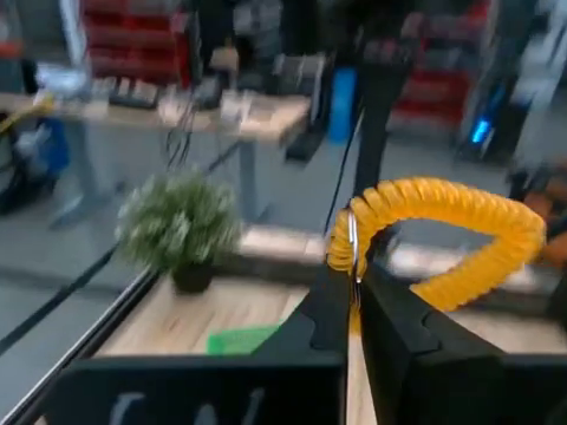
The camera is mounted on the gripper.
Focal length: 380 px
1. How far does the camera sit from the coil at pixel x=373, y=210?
About 4.0 in from the camera.
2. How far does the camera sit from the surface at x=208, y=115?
About 81.4 in from the camera.
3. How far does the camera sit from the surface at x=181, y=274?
About 26.2 in from the camera.
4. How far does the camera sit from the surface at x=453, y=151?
About 156.3 in from the camera.
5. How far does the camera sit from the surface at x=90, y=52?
About 171.6 in from the camera.
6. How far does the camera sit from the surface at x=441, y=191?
About 3.8 in from the camera.
